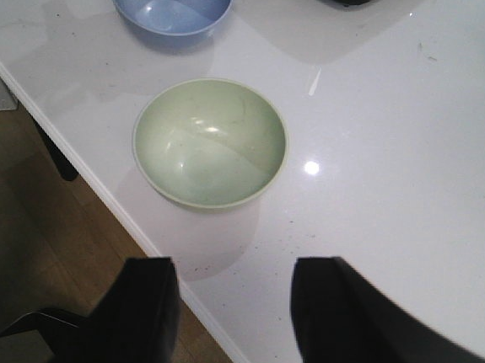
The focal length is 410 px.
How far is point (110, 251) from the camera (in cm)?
117.1
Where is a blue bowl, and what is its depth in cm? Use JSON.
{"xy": [163, 9], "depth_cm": 50.7}
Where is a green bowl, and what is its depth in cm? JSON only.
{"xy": [209, 144], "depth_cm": 40.1}
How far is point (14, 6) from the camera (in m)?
0.50
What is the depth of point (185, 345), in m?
1.04
